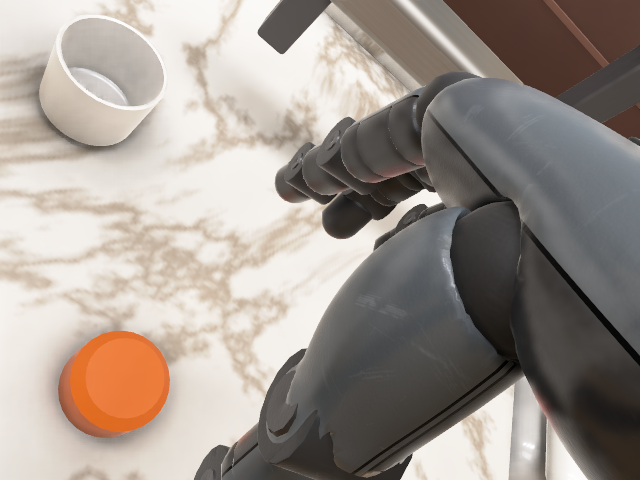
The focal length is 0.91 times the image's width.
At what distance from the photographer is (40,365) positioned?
324mm

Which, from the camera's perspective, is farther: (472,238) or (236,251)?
(236,251)

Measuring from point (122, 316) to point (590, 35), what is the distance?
714 mm

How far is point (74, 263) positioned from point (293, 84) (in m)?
0.282

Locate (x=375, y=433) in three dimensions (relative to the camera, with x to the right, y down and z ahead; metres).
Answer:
(0.009, 0.032, 0.097)

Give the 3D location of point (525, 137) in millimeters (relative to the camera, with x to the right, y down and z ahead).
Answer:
(33, -16, 94)

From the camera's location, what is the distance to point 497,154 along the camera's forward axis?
95 millimetres

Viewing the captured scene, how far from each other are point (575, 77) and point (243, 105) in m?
0.551

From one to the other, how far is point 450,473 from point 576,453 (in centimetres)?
45.1

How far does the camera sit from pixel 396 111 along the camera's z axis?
145mm

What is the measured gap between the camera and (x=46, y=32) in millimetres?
410

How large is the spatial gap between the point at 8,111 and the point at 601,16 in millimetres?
714

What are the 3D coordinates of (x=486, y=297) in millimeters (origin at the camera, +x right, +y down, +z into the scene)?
(24, 8, 84)

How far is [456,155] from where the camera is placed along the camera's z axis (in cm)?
10.6

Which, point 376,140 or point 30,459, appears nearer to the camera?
point 376,140

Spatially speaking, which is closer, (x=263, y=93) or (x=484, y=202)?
(x=484, y=202)

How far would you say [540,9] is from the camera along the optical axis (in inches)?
30.49

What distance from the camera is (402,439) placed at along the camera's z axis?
0.098 m

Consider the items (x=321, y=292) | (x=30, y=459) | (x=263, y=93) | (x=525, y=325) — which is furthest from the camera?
(x=263, y=93)

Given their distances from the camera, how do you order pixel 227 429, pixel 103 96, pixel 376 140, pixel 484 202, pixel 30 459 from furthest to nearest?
pixel 103 96 → pixel 227 429 → pixel 30 459 → pixel 376 140 → pixel 484 202

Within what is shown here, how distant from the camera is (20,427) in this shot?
0.307m

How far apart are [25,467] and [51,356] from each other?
5.9 centimetres

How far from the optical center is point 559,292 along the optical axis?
0.071 metres
